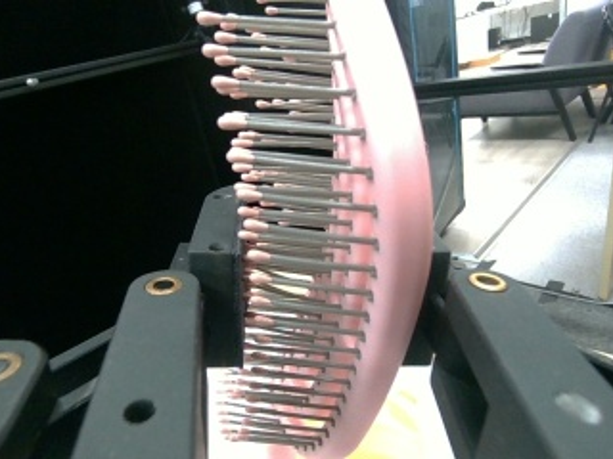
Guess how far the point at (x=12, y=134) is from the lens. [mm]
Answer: About 946 millimetres from the camera.
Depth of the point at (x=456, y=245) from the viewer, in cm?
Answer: The camera is 197 centimetres from the point at (x=456, y=245).
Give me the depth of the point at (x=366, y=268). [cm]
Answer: Somewhere near 8 centimetres.
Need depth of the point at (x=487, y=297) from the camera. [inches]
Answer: Close to 3 inches.
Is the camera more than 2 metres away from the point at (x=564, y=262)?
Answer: no
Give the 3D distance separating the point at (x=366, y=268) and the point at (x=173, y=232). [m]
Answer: Roughly 1.32 metres in a straight line.
